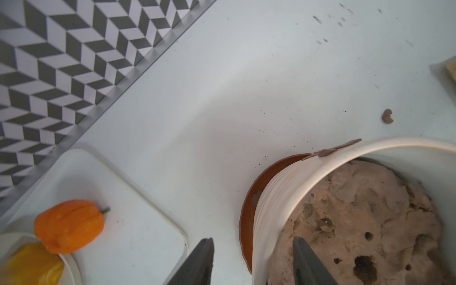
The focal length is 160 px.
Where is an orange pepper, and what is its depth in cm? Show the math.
Location: (70, 225)
Endpoints: (58, 204), (82, 246)
Apparent size = sqrt((82 - 58)^2 + (246 - 204)^2) = 48 px
Real size: about 6.2 cm
Distance = focal length * real size / apparent size = 160 * 6.2 / 48 = 20.7 cm
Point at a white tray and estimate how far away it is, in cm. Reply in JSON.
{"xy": [138, 250], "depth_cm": 24.6}
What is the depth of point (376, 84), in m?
0.258
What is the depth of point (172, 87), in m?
0.277
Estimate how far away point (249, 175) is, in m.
0.249
